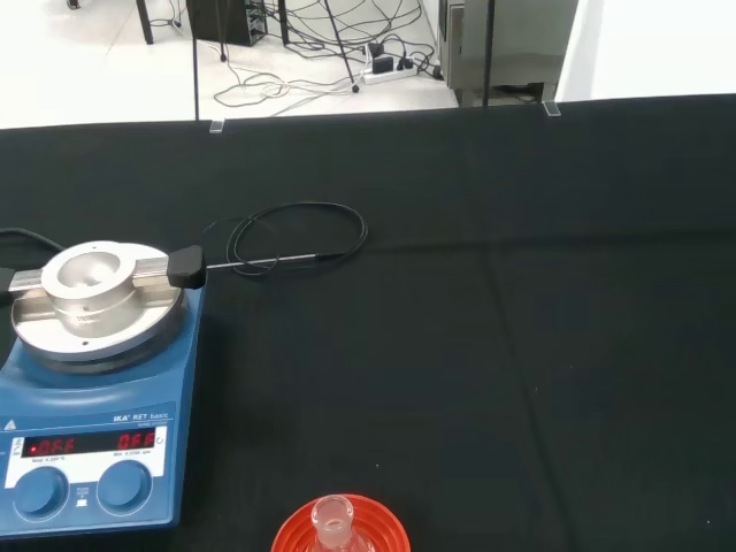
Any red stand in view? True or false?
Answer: true
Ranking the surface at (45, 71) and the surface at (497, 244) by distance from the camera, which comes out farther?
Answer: the surface at (45, 71)
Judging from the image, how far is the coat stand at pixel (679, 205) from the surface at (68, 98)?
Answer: no coat stand in view
